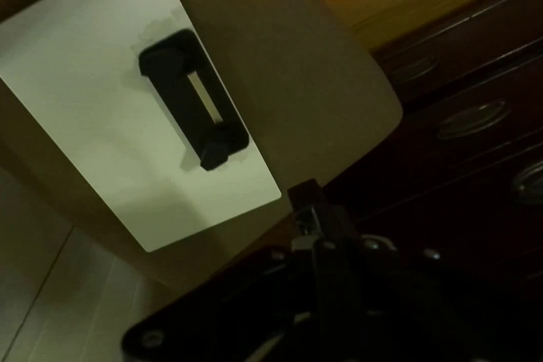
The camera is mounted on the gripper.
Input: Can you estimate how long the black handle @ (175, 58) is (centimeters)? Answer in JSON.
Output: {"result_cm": 12.9}
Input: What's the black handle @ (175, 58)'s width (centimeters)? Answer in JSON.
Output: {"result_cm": 6.0}
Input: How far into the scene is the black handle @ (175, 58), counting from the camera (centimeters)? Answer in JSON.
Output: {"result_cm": 34.8}
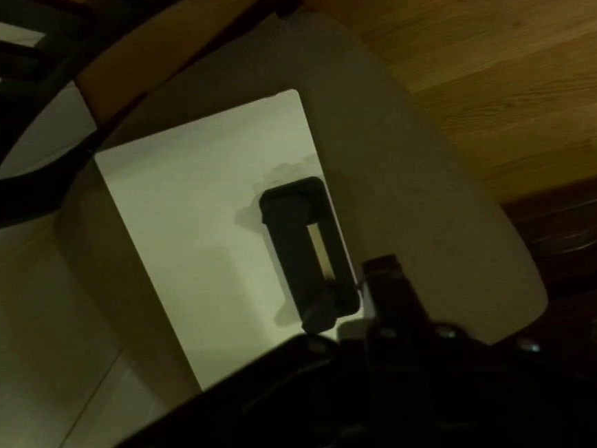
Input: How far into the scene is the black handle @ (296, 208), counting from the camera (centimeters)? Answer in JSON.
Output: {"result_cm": 43.7}
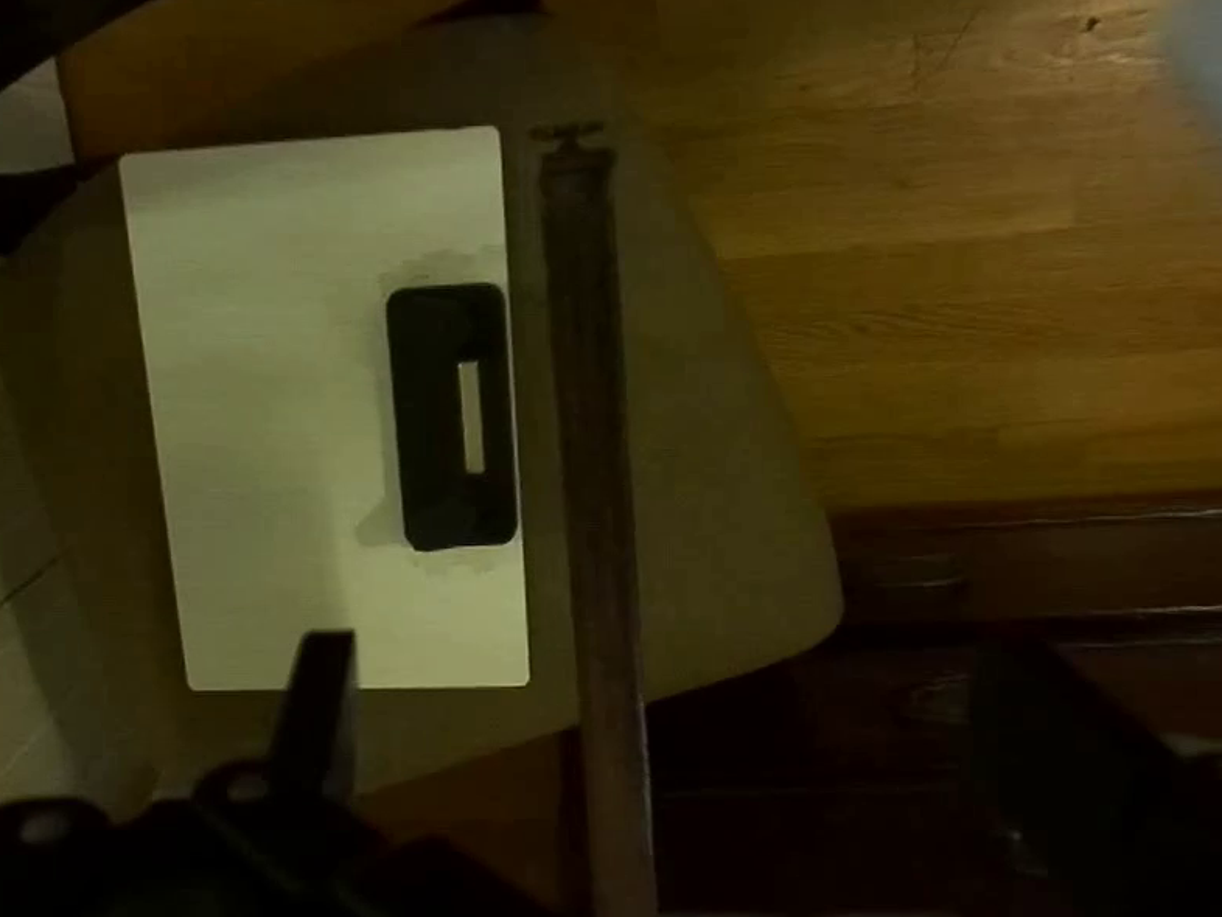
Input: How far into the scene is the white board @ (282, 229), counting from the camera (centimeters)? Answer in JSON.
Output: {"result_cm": 58.4}
